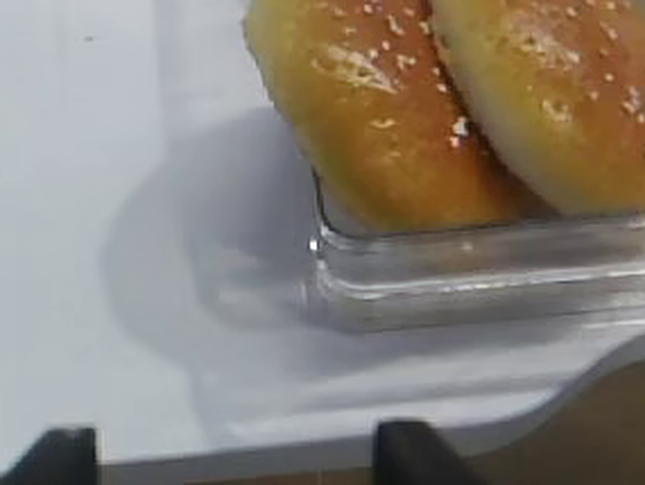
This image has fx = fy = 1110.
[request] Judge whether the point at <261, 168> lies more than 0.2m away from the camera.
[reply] yep
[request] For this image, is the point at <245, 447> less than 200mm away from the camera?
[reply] nope
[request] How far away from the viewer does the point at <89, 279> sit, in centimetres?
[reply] 30.8cm or so.
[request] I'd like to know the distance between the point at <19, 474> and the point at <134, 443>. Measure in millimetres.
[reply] I get 181mm.
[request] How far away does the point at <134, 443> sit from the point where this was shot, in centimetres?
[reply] Around 27.9cm.
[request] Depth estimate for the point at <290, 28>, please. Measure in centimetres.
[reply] 26.7cm.
